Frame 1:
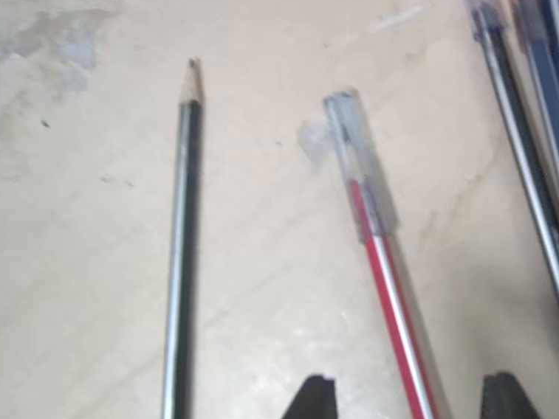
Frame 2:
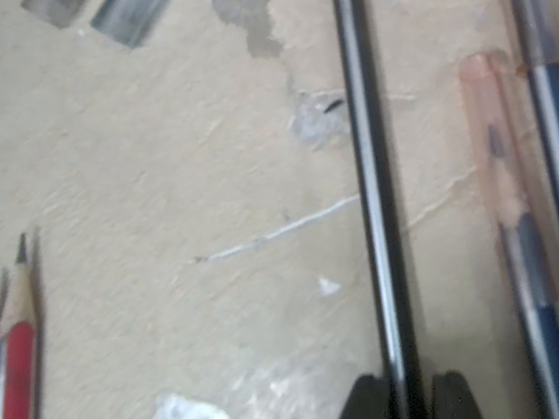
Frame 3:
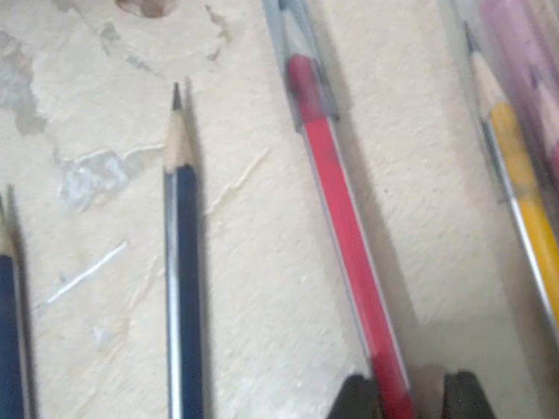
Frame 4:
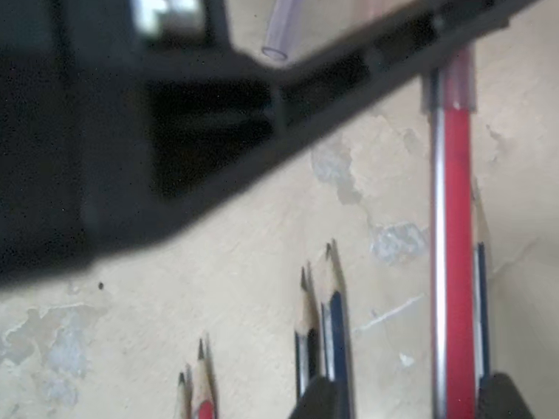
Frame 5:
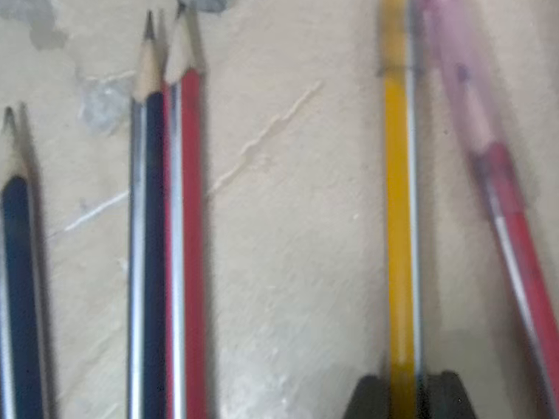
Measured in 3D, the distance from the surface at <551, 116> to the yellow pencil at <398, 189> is 3.5 centimeters.
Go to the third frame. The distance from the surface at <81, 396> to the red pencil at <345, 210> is 7.3 centimeters.
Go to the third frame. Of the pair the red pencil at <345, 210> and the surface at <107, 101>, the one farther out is the surface at <107, 101>.
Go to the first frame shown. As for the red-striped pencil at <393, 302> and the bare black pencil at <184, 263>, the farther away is the bare black pencil.
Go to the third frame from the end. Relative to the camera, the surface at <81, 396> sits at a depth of 13.5 centimeters.
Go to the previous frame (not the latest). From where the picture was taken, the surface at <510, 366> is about 14.4 centimeters away.
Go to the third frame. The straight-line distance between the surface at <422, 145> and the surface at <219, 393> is 6.6 centimeters.
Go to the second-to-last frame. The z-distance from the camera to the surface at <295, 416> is 8.9 centimeters.
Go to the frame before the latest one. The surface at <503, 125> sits 15.3 centimeters from the camera.
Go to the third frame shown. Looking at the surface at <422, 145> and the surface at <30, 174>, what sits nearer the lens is the surface at <422, 145>.
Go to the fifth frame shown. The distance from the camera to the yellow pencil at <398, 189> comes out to 10.0 centimeters.
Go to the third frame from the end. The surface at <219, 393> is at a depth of 12.1 centimeters.
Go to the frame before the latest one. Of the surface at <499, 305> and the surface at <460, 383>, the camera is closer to the surface at <460, 383>.
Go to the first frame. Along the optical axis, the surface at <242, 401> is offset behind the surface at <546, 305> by 3.5 centimeters.
